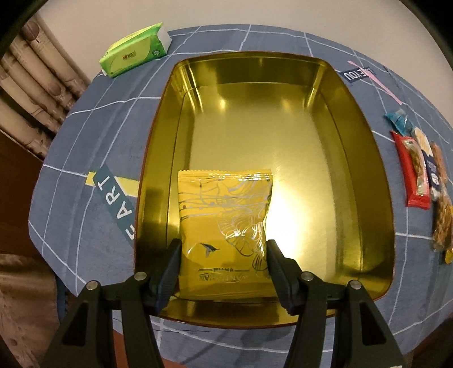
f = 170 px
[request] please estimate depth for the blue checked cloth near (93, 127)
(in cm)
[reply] Approximately 20.6 centimeters.
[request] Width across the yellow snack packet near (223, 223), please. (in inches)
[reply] Approximately 2.0 inches.
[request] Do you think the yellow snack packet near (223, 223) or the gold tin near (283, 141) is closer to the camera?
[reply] The yellow snack packet.
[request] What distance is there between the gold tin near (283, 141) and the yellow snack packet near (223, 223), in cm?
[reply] Approximately 10.5 centimeters.
